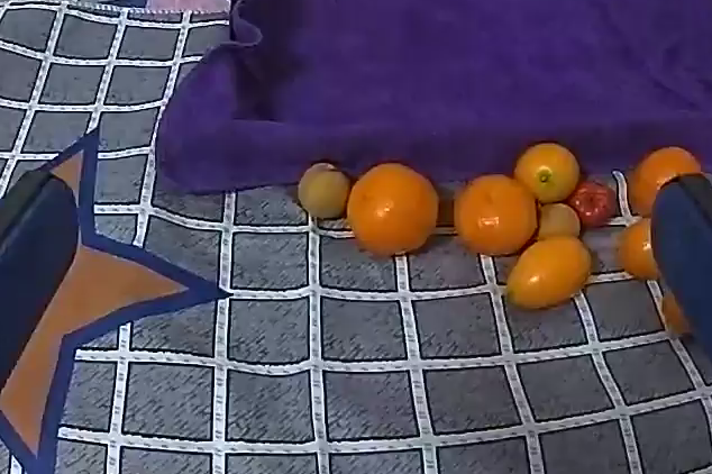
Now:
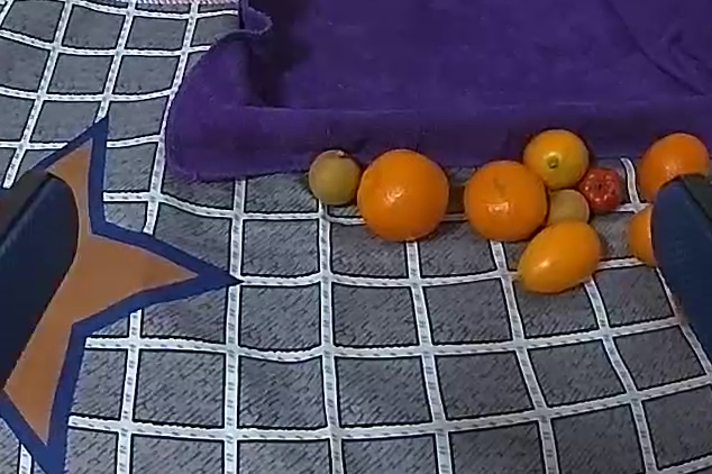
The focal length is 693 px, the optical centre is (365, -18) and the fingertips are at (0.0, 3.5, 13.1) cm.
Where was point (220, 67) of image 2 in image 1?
[211, 79]
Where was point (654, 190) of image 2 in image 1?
[647, 202]
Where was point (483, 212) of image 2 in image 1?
[473, 226]
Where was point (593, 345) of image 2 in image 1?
[582, 359]
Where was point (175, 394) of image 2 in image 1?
[164, 407]
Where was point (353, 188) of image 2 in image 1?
[343, 201]
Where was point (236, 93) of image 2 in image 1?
[227, 106]
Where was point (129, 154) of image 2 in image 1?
[120, 165]
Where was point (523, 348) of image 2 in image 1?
[512, 363]
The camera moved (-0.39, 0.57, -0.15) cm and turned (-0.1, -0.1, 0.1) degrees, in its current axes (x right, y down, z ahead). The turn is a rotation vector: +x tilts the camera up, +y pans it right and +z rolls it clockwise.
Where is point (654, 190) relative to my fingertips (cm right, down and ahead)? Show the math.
Match in image 1: (647, 202)
Lens distortion: too large to triangulate
Depth by eye ~ 32.3 cm
Right of the camera ~ 14.9 cm
Down from the camera ~ 10.7 cm
From the fingertips = (right, down, depth) - fingertips = (14.9, 10.7, 32.3) - (0.0, 3.5, 13.1) = (14.9, 7.2, 19.2) cm
Between the fingers? no
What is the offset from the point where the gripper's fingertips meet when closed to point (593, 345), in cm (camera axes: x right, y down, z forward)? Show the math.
Match in image 1: (582, 359)
Lens distortion: too large to triangulate
Depth by eye ~ 27.0 cm
Right of the camera ~ 10.3 cm
Down from the camera ~ 16.4 cm
From the fingertips = (right, down, depth) - fingertips = (10.3, 16.4, 27.0) - (0.0, 3.5, 13.1) = (10.3, 12.9, 13.9) cm
Between the fingers? no
